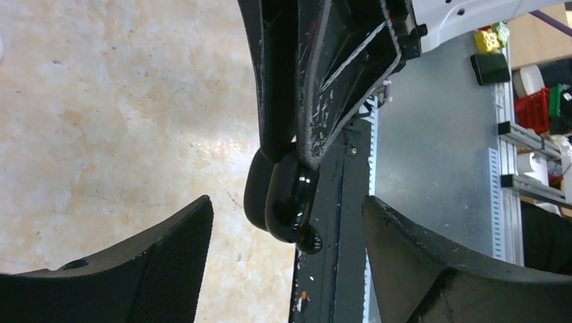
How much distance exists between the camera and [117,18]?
14.04 inches

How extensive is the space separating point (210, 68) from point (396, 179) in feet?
1.12

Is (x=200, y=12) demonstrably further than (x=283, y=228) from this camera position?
Yes

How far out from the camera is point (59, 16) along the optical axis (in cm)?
32.8

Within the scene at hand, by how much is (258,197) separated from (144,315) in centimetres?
9.1

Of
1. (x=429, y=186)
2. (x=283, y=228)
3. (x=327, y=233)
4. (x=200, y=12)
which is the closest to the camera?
(x=283, y=228)

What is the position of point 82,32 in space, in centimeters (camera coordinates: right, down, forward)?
(-21.2, -13.5, 33.6)

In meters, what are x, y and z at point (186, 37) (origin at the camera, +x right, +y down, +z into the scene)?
(-0.121, -0.152, 0.395)

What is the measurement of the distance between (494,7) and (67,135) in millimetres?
462

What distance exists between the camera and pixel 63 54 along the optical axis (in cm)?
32.4

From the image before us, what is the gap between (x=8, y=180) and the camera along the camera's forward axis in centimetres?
28.7

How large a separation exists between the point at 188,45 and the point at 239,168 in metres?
0.16

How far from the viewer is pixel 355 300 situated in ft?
1.49

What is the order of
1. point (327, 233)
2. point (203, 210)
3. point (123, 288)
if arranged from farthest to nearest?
point (327, 233) → point (203, 210) → point (123, 288)

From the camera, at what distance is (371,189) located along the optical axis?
1.664ft

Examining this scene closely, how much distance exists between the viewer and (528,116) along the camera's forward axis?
8.231 ft

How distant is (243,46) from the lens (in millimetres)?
435

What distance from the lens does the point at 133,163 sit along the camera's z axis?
13.46 inches

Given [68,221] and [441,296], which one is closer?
[441,296]

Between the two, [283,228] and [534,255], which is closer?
[283,228]

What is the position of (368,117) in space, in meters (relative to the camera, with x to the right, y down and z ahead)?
(0.135, -0.072, 0.529)

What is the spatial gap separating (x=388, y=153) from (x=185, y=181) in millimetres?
336

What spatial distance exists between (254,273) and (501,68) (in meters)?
0.76
